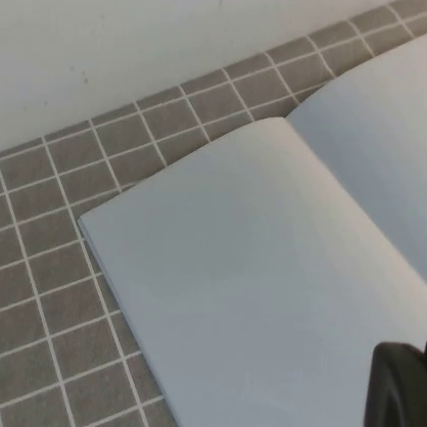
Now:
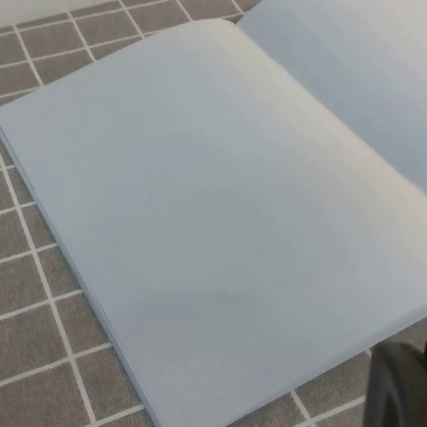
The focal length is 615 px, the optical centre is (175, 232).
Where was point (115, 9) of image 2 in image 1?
[177, 98]
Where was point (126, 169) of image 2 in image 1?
[193, 278]
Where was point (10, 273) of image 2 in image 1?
[106, 380]
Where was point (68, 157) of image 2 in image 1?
[145, 265]
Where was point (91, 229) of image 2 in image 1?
[167, 338]
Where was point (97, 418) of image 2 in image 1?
out of view
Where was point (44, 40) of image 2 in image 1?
[117, 136]
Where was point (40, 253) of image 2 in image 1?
[128, 361]
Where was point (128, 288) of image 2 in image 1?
[199, 396]
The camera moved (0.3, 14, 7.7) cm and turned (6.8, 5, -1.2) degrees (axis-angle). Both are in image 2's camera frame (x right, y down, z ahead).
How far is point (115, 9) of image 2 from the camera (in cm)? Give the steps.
Same point in image 1: (177, 98)
Lens distortion: small
Without the rotation = (177, 98) rotated by (-6.8, -5, 1.2) degrees = (126, 172)
Shift in y = 172 - 9 = 163 px
Pixels from centre = 172 - 232 = -60 px
Depth = (focal length × move down - pixels from centre × move ahead) / shift = (615 × 14 - (-60) × 7.7) / 163 = (8610 - (-462)) / 163 = 9072 / 163 = 55.7 cm
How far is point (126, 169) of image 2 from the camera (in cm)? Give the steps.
Same point in image 1: (193, 278)
Lens distortion: small
Without the rotation = (193, 278) rotated by (-6.8, -5, 1.2) degrees = (137, 352)
Shift in y = 352 - 169 = 183 px
Pixels from centre = 352 - 232 = 120 px
Depth = (focal length × move down - pixels from centre × move ahead) / shift = (615 × 14 - 120 × 7.7) / 183 = (8610 - 924) / 183 = 7686 / 183 = 42.0 cm
